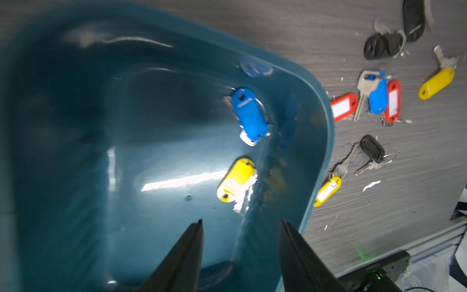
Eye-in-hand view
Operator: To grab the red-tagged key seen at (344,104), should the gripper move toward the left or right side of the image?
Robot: right
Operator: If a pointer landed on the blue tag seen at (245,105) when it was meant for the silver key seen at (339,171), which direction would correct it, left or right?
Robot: right
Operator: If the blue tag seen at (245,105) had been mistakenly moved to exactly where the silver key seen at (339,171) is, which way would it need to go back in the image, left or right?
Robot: left
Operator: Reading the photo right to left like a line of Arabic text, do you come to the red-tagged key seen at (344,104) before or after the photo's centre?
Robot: before
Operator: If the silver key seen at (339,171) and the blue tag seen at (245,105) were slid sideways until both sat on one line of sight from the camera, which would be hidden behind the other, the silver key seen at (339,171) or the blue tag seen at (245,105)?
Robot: the silver key
